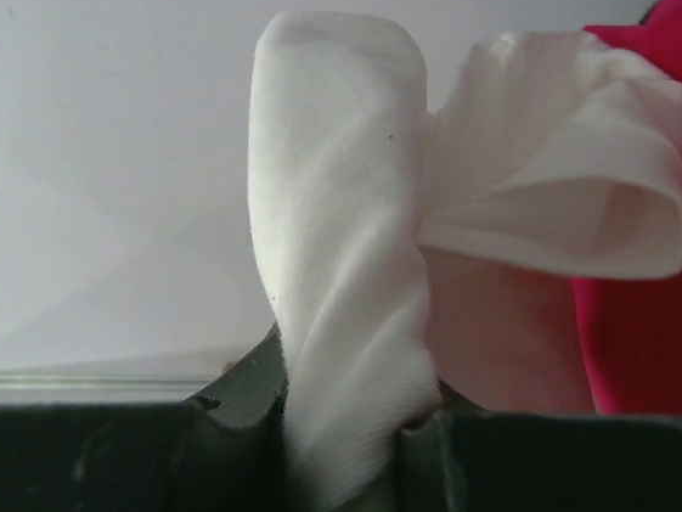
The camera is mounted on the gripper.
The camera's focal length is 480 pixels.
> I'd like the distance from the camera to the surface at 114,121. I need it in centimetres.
40.7 cm or so.
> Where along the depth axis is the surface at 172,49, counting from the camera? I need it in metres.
Estimated at 0.344 m.
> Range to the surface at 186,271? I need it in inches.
Looks like 26.1 in.
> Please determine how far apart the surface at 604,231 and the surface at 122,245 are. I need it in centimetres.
56.7 cm or so.
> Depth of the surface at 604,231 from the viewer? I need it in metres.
Approximately 0.160 m.
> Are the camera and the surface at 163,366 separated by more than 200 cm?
Nope.
